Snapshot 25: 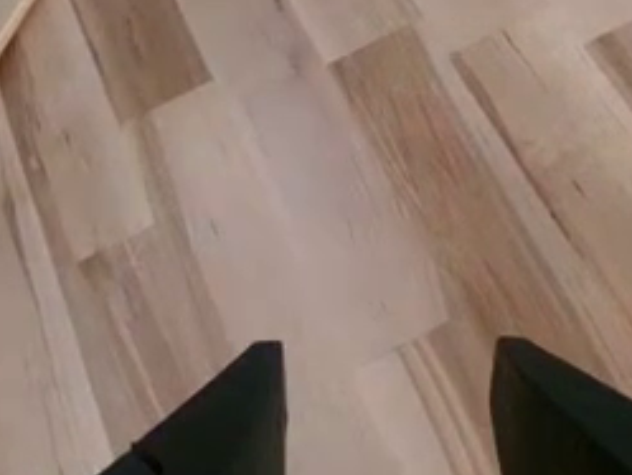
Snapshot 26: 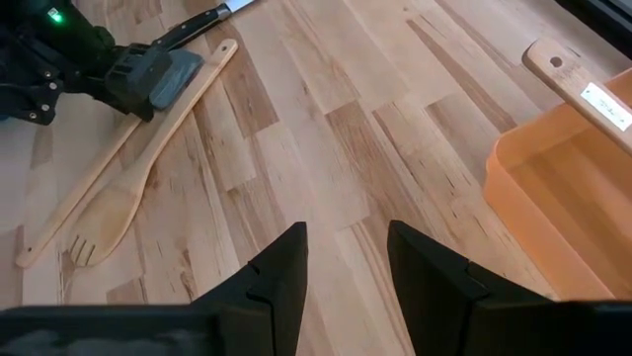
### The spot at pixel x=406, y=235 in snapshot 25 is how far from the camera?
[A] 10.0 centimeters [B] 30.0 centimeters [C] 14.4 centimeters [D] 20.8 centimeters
B

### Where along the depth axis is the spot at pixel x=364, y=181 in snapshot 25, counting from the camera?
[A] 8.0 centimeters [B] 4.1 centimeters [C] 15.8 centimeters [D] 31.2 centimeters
D

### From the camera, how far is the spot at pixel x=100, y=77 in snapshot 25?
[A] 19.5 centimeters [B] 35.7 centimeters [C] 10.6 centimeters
B

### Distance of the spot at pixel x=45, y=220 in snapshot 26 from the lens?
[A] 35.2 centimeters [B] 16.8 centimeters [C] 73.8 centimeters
A

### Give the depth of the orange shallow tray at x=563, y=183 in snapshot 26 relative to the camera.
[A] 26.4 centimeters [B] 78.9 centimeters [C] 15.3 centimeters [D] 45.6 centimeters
A

